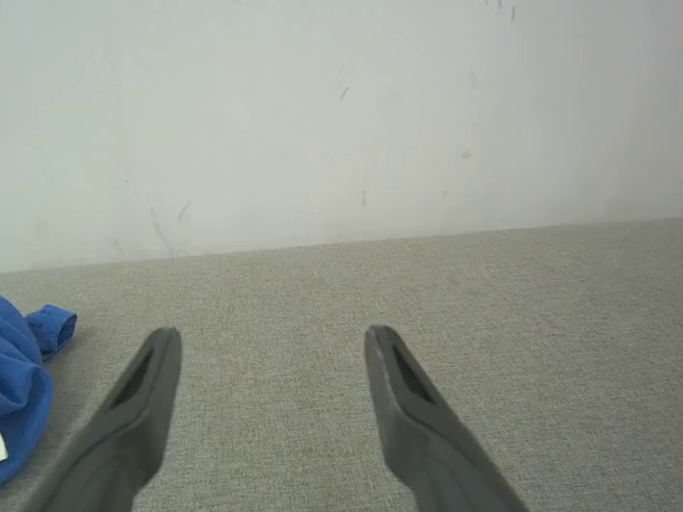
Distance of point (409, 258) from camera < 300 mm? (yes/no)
No

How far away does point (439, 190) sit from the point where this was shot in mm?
~626 mm

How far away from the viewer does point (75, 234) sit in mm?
~570 mm

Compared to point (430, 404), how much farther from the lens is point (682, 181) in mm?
~604 mm

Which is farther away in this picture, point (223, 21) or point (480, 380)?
Point (223, 21)

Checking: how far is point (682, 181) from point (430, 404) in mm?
~761 mm

